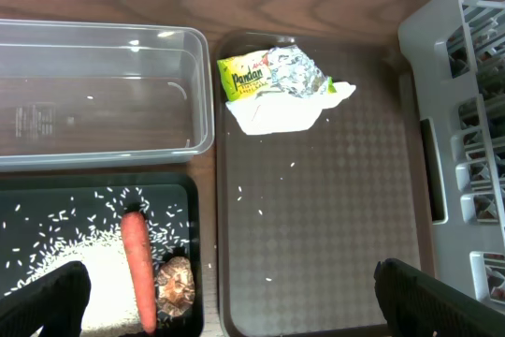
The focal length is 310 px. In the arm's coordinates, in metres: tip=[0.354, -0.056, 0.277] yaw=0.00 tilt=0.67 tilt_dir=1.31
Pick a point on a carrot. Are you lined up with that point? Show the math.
Carrot: at (134, 229)
Where the gripper would land if lowered straight down: (183, 239)
Error right in the picture ≈ -0.055 m
Error up in the picture ≈ 0.012 m
Picture right, in the arm's axes = (cos(yaw), sin(yaw)) = (cos(0.00), sin(0.00)) = (1.000, 0.000)
Picture up, in the arm's axes = (-sin(yaw), cos(yaw)) = (0.000, 1.000)
Move = error right * picture right + error up * picture up = -0.055 * (1.000, 0.000) + 0.012 * (0.000, 1.000) = (-0.055, 0.012) m
Target = tip + move = (0.354, -0.056) + (-0.055, 0.012) = (0.299, -0.044) m
Length of the move = sqrt((-0.055)^2 + 0.012^2) = 0.056 m
Lined up (within 0.02 m)? 0.056 >= 0.02, so no
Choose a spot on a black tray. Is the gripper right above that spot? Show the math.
Black tray: at (61, 192)
Where the gripper would land if lowered straight down: (183, 239)
Error right in the picture ≈ -0.141 m
Error up in the picture ≈ 0.052 m
Picture right, in the arm's axes = (cos(yaw), sin(yaw)) = (cos(0.00), sin(0.00)) = (1.000, 0.000)
Picture up, in the arm's axes = (-sin(yaw), cos(yaw)) = (0.000, 1.000)
Move = error right * picture right + error up * picture up = -0.141 * (1.000, 0.000) + 0.052 * (0.000, 1.000) = (-0.141, 0.052) m
Target = tip + move = (0.354, -0.056) + (-0.141, 0.052) = (0.213, -0.004) m
Length of the move = sqrt((-0.141)^2 + 0.052^2) = 0.150 m
Lined up (within 0.02 m)? 0.150 >= 0.02, so no
